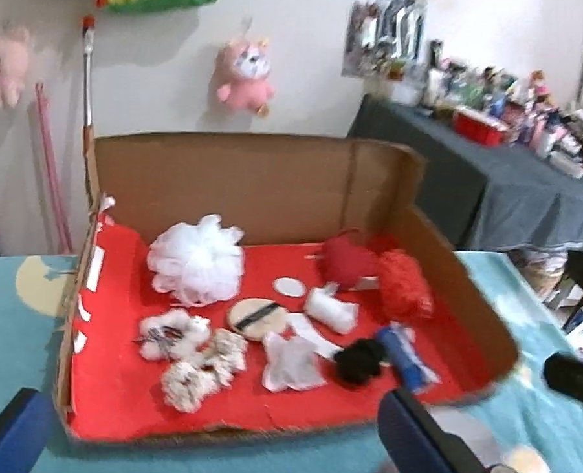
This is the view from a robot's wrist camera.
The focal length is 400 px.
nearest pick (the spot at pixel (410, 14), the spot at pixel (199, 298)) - the spot at pixel (199, 298)
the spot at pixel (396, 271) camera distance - 39 cm
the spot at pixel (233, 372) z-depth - 30 cm
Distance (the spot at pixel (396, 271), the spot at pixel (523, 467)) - 23 cm
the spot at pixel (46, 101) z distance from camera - 104 cm
